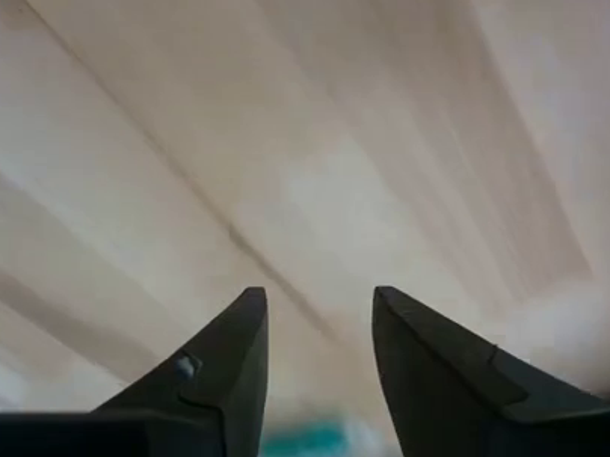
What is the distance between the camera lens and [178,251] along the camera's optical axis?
166 mm

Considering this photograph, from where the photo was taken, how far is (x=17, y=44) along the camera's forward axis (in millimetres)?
126

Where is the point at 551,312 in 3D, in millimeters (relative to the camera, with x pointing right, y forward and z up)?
(95, 193, -33)

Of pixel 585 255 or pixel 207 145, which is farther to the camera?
pixel 585 255

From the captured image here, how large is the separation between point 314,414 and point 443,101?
0.476 ft

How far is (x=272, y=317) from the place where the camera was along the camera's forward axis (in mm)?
185

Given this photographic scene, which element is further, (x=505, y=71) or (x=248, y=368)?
(x=505, y=71)

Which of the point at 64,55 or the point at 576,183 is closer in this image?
the point at 64,55

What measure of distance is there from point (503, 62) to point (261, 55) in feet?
0.22

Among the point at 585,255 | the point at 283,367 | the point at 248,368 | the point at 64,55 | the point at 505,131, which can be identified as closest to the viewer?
the point at 248,368

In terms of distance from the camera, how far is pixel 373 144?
0.15m

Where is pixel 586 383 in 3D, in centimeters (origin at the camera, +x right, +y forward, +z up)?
(12.3, 21.9, -6.8)

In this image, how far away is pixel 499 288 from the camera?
18.5cm

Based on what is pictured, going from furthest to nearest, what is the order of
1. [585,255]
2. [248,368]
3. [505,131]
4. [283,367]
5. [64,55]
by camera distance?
1. [283,367]
2. [585,255]
3. [505,131]
4. [64,55]
5. [248,368]

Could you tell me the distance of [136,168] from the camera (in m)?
0.15

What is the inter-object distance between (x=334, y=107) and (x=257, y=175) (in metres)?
0.03

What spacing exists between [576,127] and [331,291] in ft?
0.31

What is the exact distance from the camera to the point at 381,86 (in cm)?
13.9

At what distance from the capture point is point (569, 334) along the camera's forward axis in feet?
0.66

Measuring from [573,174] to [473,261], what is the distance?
4.3 centimetres

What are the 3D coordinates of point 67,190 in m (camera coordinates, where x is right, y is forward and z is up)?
(-0.074, 0.151, 0.012)

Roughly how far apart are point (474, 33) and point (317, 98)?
45 millimetres

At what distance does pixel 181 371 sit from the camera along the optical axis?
0.07 metres
